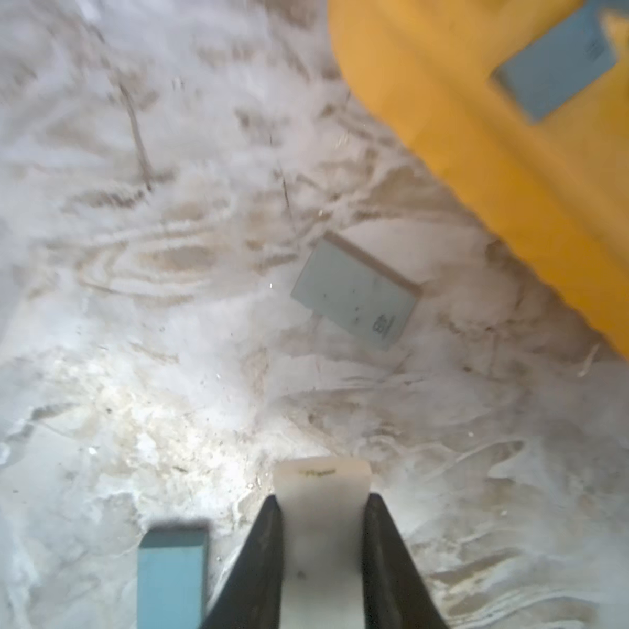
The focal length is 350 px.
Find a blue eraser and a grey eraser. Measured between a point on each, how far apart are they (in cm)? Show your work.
Blue eraser: at (570, 55), depth ≈ 13.2 cm
Grey eraser: at (347, 286), depth ≈ 13.5 cm
Difference across the image ≈ 11.6 cm
Depth difference = 13.5 − 13.2 = 0.3 cm
Total distance = √(difference across the image² + depth difference²) = √(11.6² + 0.3²) = 11.6 cm
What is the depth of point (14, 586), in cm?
13.9
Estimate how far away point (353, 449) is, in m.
0.152
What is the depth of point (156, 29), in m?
0.129
